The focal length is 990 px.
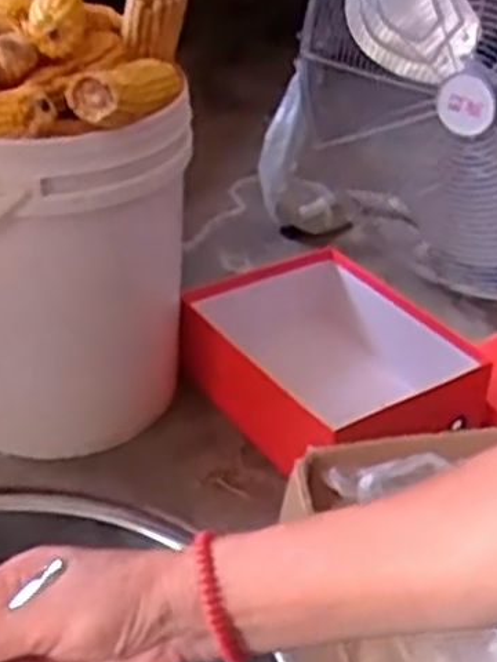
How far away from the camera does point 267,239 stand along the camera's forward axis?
1.482 m

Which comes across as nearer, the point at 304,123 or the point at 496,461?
the point at 496,461

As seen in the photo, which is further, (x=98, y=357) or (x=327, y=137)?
(x=327, y=137)

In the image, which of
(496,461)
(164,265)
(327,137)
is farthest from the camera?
(327,137)

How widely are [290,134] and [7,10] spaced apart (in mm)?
492

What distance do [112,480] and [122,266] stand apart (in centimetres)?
22.2

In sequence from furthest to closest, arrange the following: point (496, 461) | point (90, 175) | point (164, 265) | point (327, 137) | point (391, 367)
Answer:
point (327, 137)
point (391, 367)
point (164, 265)
point (90, 175)
point (496, 461)

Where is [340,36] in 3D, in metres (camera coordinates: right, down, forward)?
(0.119, -0.383, 1.274)

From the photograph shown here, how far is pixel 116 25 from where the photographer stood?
0.992m

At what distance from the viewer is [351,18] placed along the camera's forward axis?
1252mm

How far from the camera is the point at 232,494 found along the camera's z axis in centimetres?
104.1

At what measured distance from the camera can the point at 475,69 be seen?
1.119m

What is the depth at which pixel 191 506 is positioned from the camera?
101.9 centimetres

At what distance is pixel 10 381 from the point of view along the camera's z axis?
0.989 m

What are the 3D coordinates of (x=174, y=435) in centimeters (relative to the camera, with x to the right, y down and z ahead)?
(-8.0, 11.4, 108.9)

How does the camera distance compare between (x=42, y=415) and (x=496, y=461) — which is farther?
(x=42, y=415)

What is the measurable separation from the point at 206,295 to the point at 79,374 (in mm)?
189

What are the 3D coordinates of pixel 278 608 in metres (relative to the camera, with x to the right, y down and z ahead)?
(0.012, 0.115, 0.410)

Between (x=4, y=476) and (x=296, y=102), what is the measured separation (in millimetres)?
628

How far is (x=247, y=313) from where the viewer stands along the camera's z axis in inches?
44.78

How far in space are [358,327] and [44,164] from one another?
455mm

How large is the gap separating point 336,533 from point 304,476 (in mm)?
365

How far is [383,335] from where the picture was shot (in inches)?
45.72
